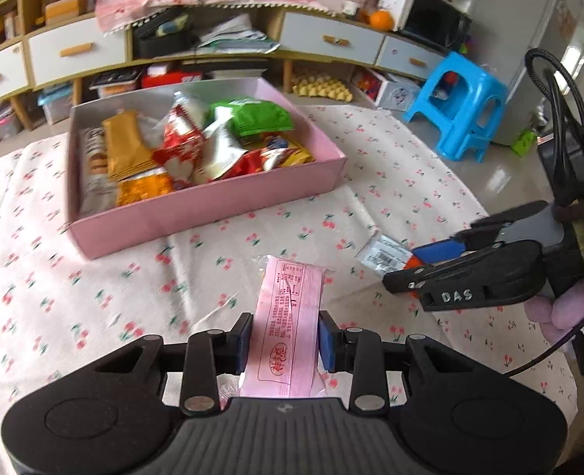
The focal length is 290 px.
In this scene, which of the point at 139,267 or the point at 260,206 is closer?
the point at 139,267

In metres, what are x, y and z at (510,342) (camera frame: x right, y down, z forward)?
(0.236, 0.108, 0.229)

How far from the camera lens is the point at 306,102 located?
1124mm

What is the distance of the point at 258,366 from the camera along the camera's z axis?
122 millimetres

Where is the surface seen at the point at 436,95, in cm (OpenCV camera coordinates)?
(77.5, -76.9, 127.4)

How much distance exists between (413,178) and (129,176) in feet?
1.092

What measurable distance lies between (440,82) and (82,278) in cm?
171.0

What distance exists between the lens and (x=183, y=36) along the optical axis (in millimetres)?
749

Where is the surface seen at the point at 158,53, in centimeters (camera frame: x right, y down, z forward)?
(-44.6, -63.2, 76.1)

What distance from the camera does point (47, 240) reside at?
0.187 metres

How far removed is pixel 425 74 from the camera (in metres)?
1.223

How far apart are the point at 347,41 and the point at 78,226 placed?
47.59 inches

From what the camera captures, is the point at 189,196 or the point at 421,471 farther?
the point at 189,196

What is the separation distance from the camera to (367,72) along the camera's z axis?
50.31 inches

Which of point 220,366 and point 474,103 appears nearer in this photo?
point 220,366

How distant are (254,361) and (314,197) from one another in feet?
0.648

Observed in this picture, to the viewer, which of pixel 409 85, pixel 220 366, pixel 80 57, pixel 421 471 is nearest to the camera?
pixel 421 471

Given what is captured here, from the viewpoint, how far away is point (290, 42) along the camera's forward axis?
3.027 feet

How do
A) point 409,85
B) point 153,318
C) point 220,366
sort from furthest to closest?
point 409,85
point 153,318
point 220,366

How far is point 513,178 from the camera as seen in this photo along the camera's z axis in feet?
4.389

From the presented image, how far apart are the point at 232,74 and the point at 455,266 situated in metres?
1.082

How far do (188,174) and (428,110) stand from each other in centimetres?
130.1

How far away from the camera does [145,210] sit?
7.35 inches
